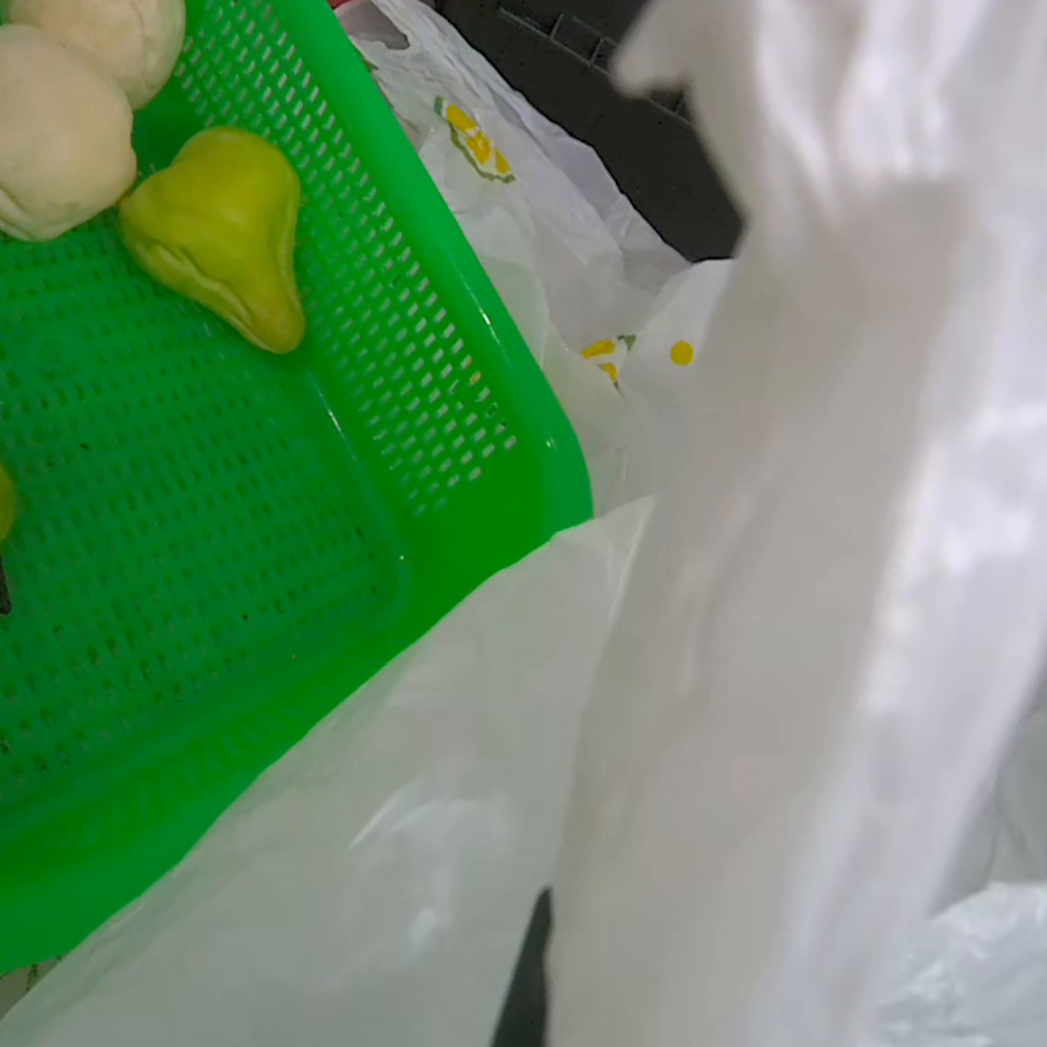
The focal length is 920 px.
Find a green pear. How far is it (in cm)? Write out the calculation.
Location: (210, 216)
Endpoints: (194, 298), (286, 159)
Span in pixels = √((286 − 194)² + (298 − 159)²) = 167 px
Real span ≈ 6.5 cm
Depth = focal length × real span / span in pixels = 920 × 6.5 / 167 = 35.8 cm
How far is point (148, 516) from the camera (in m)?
0.352
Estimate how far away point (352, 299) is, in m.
0.402
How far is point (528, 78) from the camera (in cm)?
51.2
